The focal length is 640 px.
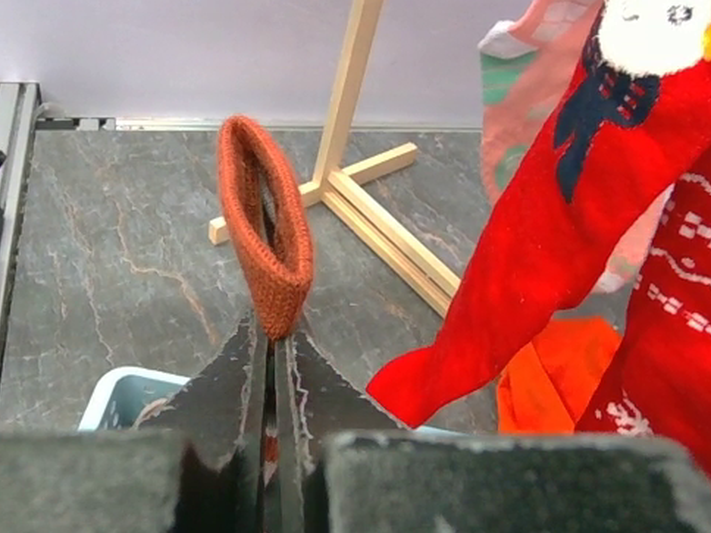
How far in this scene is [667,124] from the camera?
16.4 cm

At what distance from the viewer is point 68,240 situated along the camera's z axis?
1.839 feet

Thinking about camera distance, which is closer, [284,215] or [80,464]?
[80,464]

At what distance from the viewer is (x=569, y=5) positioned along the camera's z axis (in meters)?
0.454

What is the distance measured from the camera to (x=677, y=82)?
0.526ft

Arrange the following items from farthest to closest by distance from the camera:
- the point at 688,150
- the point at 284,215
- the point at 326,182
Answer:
the point at 326,182 > the point at 688,150 > the point at 284,215

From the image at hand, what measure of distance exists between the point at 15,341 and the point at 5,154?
234 millimetres

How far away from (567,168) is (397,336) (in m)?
0.387

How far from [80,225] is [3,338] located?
13.4 cm

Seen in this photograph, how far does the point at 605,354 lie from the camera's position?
1.734ft

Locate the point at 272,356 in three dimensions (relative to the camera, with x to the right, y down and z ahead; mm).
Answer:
(-15, 16, 110)

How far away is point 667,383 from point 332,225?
48.1 cm

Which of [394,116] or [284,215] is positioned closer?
[284,215]

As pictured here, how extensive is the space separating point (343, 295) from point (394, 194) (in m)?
0.165

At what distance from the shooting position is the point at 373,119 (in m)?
0.801

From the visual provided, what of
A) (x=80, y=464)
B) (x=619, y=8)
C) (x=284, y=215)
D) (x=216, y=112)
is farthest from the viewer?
(x=216, y=112)

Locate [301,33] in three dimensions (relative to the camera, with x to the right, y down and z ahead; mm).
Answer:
(-65, -277, 739)

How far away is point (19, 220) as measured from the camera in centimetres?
56.3

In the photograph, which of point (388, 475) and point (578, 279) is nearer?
point (388, 475)

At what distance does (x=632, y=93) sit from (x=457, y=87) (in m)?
0.717

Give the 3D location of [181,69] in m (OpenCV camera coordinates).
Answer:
(-0.209, -0.236, 0.734)

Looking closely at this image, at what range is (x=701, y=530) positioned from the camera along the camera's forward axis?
0.033 metres

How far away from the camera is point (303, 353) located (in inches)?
4.31
